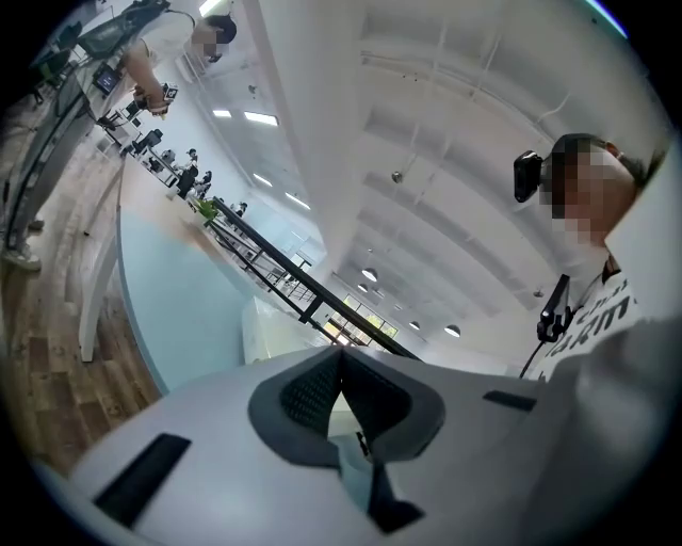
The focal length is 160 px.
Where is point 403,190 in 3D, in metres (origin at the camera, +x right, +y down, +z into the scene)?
(1.193, -1.521, 2.800)

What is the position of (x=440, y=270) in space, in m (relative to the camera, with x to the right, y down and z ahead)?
(2.539, 0.024, 3.732)

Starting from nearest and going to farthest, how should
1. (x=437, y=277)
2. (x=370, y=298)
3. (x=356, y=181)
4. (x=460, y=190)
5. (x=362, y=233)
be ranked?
(x=460, y=190) → (x=356, y=181) → (x=437, y=277) → (x=362, y=233) → (x=370, y=298)

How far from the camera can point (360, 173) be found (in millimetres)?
2975

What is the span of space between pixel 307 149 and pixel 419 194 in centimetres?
206.9

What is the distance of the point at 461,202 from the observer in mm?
2125

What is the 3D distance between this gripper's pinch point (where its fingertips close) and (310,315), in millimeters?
909

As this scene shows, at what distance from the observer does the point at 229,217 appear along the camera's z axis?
3.901 feet

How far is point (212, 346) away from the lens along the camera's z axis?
0.827 feet

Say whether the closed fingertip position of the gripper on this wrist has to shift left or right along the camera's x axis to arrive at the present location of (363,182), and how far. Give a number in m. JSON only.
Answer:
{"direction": "right", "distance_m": 0.475}

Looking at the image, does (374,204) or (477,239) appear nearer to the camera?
(477,239)

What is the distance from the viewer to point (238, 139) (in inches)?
142.07

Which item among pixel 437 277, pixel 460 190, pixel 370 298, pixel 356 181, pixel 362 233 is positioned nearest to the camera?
pixel 460 190

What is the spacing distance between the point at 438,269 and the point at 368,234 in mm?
2202

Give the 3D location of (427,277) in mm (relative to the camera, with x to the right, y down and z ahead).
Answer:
(2486, 242, 4291)

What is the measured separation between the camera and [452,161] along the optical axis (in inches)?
65.94

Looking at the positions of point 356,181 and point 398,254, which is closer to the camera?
point 356,181

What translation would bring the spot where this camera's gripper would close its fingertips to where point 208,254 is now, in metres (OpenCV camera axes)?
(-0.658, -0.127, 0.546)

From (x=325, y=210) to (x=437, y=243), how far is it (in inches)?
101.05

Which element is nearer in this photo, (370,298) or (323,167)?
(323,167)

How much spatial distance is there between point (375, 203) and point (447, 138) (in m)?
2.20

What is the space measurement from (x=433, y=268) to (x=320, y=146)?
3.65m

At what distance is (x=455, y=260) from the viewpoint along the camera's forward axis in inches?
127.84

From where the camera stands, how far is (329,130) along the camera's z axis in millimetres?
1683

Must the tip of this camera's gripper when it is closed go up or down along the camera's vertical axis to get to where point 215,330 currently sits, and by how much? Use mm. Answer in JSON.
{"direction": "down", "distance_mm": 86}

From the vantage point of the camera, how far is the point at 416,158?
6.678ft

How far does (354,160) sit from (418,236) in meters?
2.21
